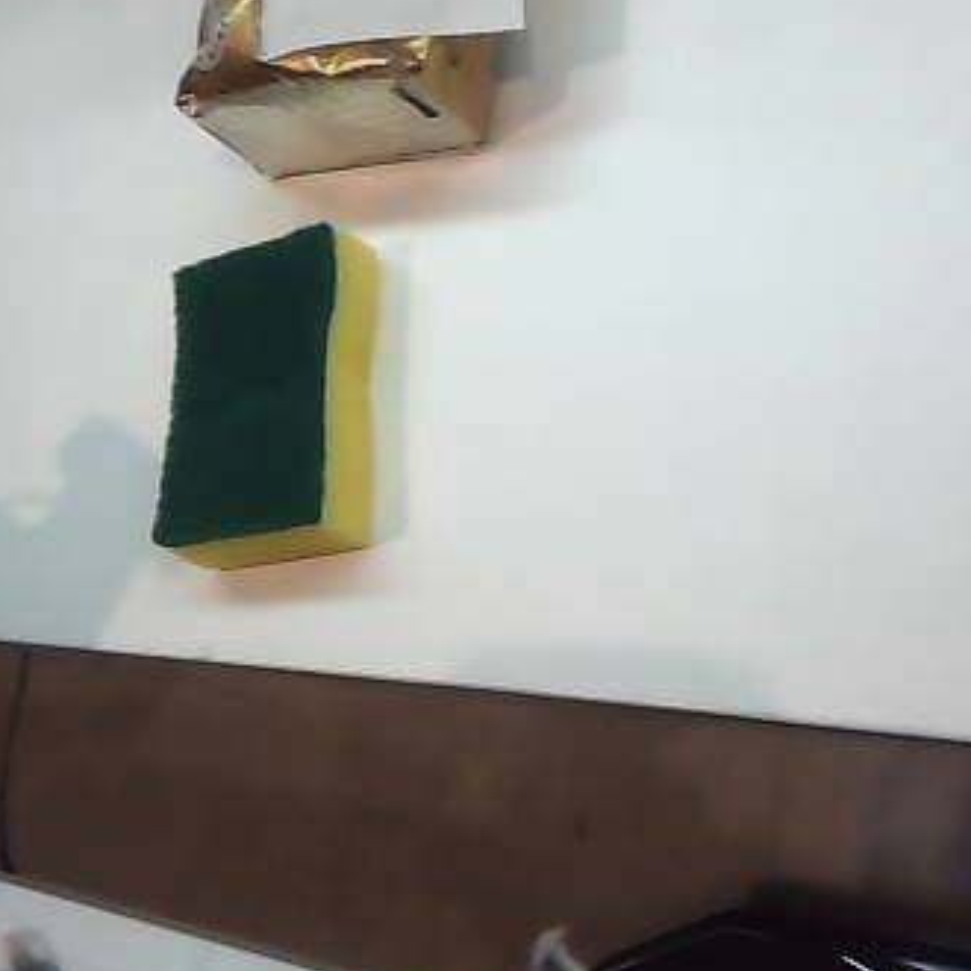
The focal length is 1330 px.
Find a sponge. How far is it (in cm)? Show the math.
Position in the image: (269, 475)
Endpoints: (262, 564), (270, 243)
Span in the image = √((270 − 262)² + (564 − 243)²) = 321 px
Physical span ≈ 10.7 cm
Distance = focal length × physical span / span in the image = 1330 × 10.7 / 321 = 44.3 cm
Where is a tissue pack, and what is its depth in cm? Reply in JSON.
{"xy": [392, 95], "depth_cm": 41.9}
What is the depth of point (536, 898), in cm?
124.2
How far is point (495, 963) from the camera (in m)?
1.247
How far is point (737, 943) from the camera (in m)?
1.045
